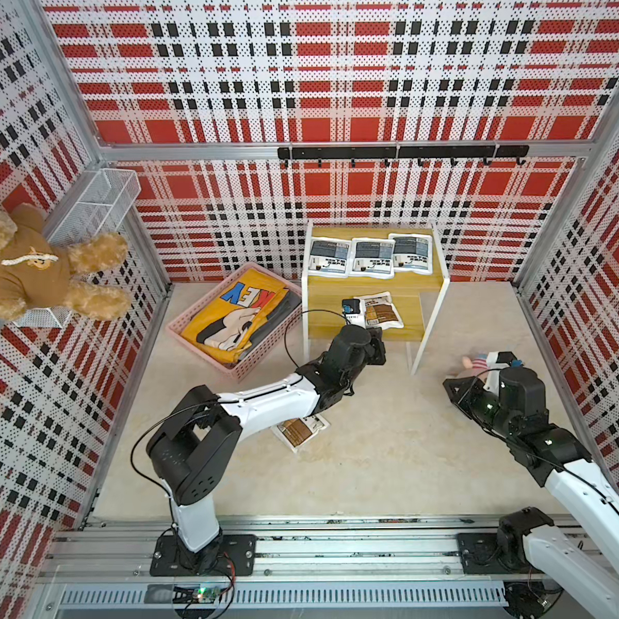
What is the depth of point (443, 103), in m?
0.855
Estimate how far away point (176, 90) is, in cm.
82.2
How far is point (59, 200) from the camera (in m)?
0.801
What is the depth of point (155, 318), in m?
1.213
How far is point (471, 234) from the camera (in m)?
1.155
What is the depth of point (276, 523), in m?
0.817
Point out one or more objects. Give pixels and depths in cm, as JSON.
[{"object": "white wire basket", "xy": [100, 204], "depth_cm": 78.9}, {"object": "aluminium base rail", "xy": [424, 565], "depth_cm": 74.3}, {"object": "pink plastic basket", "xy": [175, 331], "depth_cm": 103.4}, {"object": "yellow printed cloth", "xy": [223, 329], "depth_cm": 103.2}]
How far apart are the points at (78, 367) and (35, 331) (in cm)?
14.8
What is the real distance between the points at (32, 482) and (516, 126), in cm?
126.9
